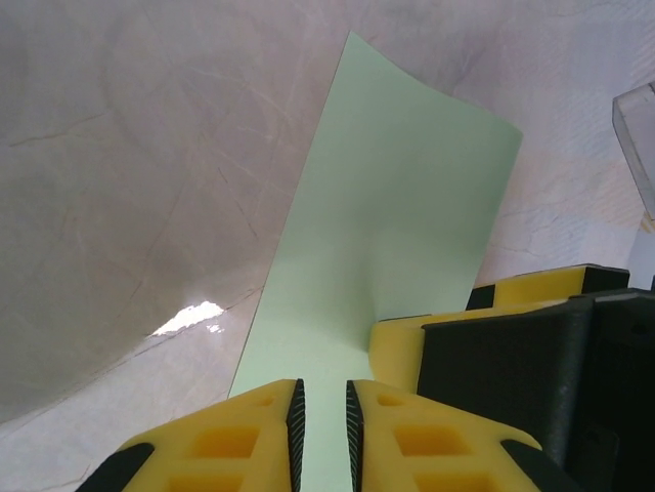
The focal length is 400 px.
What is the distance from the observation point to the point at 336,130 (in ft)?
0.393

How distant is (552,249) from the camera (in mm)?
289

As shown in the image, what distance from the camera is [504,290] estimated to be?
0.637 ft

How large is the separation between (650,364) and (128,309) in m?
0.115

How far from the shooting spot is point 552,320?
8.6 cm

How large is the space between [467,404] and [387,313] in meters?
0.069

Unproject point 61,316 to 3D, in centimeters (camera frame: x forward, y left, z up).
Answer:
(8.4, 5.5, -1.4)

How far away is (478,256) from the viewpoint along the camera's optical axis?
209 mm

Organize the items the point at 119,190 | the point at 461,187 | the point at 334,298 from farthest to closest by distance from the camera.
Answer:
the point at 461,187 → the point at 334,298 → the point at 119,190

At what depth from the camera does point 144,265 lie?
0.093m

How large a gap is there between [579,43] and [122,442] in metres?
0.277

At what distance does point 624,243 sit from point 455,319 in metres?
0.464

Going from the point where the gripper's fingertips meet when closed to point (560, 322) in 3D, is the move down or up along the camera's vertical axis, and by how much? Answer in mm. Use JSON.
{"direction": "up", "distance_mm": 19}

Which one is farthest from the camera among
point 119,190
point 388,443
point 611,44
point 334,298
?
point 611,44

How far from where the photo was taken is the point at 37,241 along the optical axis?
0.077m

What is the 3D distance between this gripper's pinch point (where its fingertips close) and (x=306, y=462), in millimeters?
82

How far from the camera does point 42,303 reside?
0.081 metres

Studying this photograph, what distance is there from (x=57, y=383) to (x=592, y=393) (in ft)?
0.391

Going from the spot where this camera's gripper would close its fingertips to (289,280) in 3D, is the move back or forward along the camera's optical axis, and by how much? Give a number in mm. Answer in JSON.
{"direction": "forward", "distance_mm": 32}

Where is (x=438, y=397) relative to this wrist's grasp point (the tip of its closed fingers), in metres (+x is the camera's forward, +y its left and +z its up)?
(0.011, -0.029, -0.004)

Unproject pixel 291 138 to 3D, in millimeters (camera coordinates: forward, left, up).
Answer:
(110, 8, 30)

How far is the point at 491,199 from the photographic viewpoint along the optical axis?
20.2 centimetres

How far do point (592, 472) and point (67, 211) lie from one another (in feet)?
0.407

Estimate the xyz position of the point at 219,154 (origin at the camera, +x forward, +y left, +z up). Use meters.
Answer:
(0.097, 0.025, 0.022)

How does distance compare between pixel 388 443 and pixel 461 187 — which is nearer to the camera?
pixel 388 443

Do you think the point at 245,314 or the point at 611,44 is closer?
the point at 245,314

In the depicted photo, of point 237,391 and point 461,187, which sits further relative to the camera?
point 461,187
